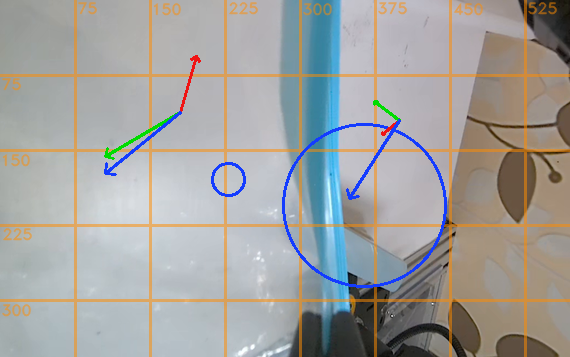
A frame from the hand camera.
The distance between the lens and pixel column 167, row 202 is 264 millimeters.
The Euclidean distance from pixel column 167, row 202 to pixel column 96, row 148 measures 59 millimeters.
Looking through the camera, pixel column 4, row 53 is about 180 millimeters away.
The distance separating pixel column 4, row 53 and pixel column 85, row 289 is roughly 137 millimeters.
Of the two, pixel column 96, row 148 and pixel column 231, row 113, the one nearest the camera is pixel column 96, row 148.
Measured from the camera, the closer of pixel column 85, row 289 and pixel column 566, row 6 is pixel column 566, row 6.
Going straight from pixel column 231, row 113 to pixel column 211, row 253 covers 106 millimeters.
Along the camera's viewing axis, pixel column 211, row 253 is 305 millimeters out.
